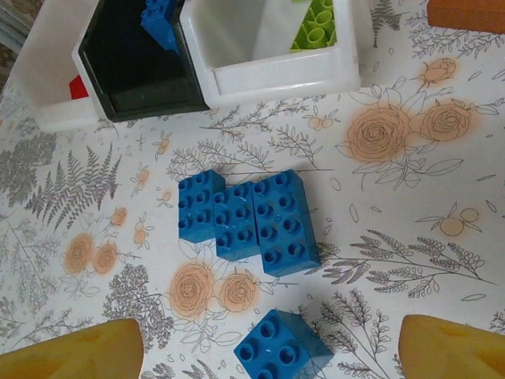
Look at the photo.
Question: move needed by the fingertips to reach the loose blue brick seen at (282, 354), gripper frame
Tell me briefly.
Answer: 0.7 cm to the right, 6.9 cm down and 5.4 cm forward from the fingertips.

